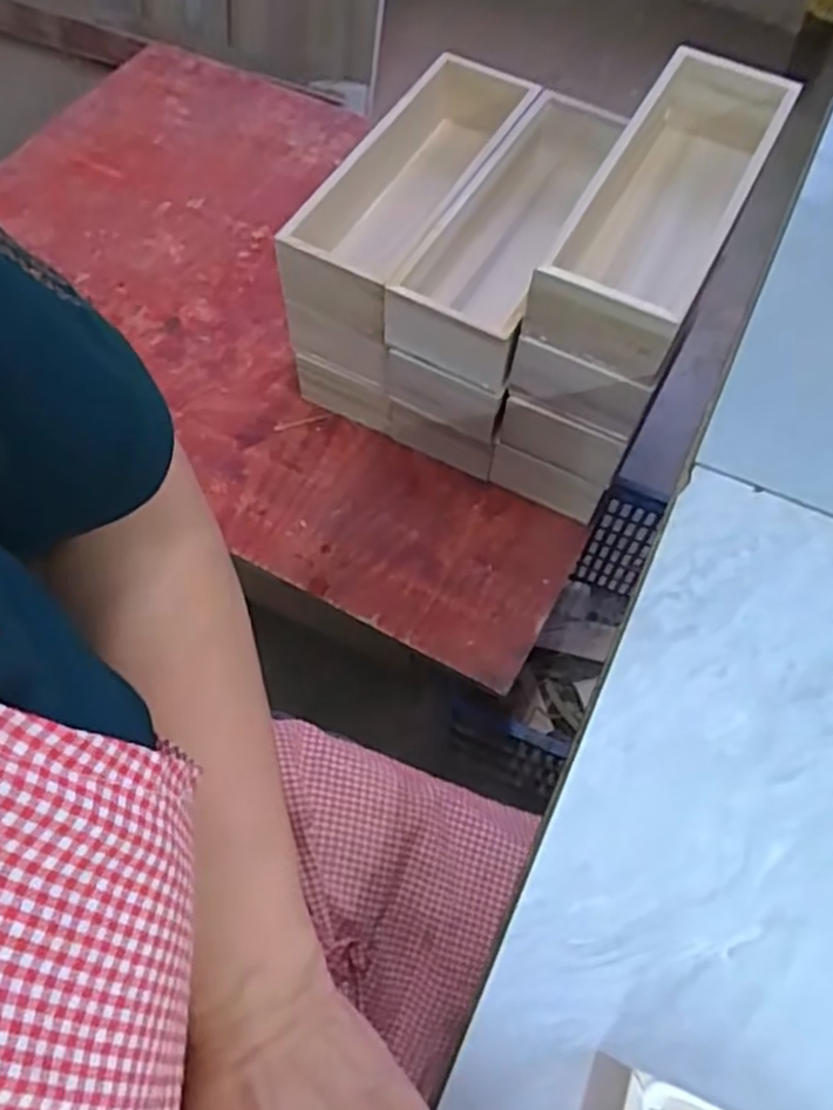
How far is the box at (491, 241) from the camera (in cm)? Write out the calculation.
Opposite edges: (557, 95), (432, 365)
True size ≈ 25.1 cm
Size in the image = √((557 − 432)² + (365 − 95)²) = 298 px
Focal length ≈ 770 px
Depth = focal length × true size ÷ size in the image = 770 × 25.1 ÷ 298 = 64.9 cm
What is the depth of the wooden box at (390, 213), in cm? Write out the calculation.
Opposite edges: (472, 61), (311, 309)
True size ≈ 25.9 cm
Size in the image = √((472 − 311)² + (309 − 61)²) = 296 px
Depth = focal length × true size ÷ size in the image = 770 × 25.9 ÷ 296 = 67.4 cm
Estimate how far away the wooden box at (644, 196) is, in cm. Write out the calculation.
Opposite edges: (737, 64), (581, 369)
True size ≈ 25.5 cm
Size in the image = √((737 − 581)² + (369 − 64)²) = 343 px
Depth = focal length × true size ÷ size in the image = 770 × 25.5 ÷ 343 = 57.2 cm
